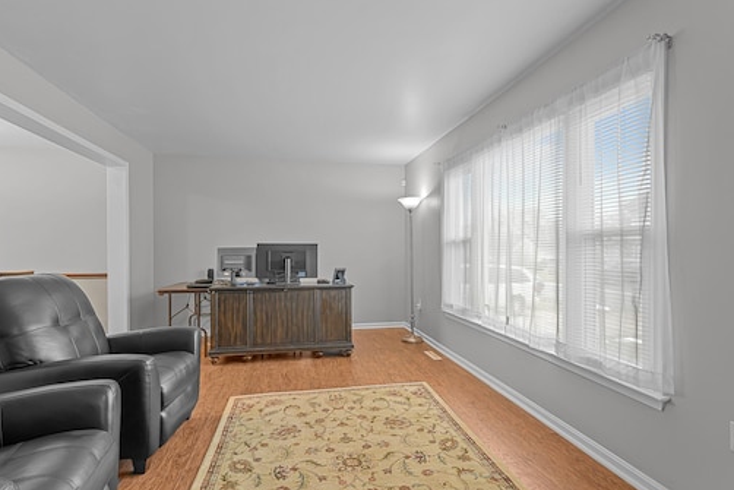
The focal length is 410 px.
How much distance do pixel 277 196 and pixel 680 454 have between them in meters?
5.38

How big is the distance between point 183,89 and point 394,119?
1.92 m

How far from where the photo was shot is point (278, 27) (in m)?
2.52

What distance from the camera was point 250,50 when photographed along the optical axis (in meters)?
2.82

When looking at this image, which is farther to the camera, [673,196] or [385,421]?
[385,421]

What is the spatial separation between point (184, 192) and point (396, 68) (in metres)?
4.02

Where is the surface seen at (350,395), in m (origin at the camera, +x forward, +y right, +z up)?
(3.46, -0.14, -1.26)

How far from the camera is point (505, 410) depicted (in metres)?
3.07

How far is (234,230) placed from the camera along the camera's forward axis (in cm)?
603

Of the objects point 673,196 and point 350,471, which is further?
point 350,471

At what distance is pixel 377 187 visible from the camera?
641 centimetres

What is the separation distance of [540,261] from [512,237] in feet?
1.39

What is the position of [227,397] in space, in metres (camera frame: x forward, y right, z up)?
(3.52, -1.17, -1.28)

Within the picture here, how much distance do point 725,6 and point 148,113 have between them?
4.37m

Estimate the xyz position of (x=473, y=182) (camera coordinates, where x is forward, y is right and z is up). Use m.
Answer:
(3.94, 1.02, 0.60)

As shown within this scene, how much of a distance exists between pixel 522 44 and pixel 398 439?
105 inches

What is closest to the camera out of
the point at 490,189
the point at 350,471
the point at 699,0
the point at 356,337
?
the point at 699,0

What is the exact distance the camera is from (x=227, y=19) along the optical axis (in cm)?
245

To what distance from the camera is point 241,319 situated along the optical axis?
15.3 ft

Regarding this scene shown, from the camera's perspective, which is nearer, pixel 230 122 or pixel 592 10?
pixel 592 10

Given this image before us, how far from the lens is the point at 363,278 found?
6320 mm

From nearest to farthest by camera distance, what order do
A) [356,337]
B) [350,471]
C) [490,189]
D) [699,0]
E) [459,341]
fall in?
[699,0] < [350,471] < [490,189] < [459,341] < [356,337]

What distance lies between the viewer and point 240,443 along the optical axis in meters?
2.64
